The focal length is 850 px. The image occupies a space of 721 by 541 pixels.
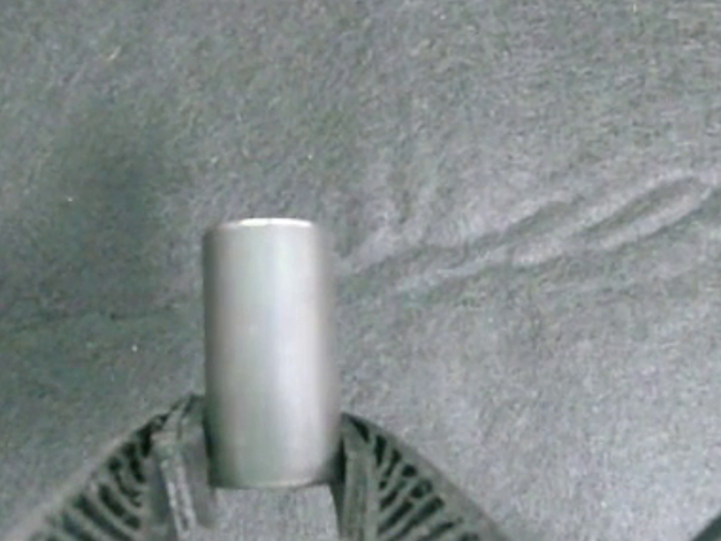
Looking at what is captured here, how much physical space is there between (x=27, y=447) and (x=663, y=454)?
0.413ft

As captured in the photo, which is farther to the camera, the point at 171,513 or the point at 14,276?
the point at 14,276

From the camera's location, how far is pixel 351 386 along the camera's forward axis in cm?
16.9

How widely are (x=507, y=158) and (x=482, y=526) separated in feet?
0.296

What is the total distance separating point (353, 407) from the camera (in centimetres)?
16.9

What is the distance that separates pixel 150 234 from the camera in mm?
168

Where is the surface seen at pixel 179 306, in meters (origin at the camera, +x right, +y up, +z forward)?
(-0.036, -0.007, 0.168)

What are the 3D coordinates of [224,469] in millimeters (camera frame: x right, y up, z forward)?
(-20, -29, 122)

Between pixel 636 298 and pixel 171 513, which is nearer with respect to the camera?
pixel 171 513

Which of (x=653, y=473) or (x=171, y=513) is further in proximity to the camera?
(x=653, y=473)

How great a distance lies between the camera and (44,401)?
0.165m

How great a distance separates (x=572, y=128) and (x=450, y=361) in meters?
0.052

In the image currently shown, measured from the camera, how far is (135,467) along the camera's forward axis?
0.366ft

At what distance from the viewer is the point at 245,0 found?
17.1 cm

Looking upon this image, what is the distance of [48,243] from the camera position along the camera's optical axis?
0.167 metres

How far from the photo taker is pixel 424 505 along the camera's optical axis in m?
0.106

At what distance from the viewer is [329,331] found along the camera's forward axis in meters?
0.130

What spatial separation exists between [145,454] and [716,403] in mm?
116

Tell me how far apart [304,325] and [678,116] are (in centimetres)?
9.5

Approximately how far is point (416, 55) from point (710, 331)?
0.080m

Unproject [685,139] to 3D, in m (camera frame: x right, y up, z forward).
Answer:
(0.064, 0.026, 0.175)
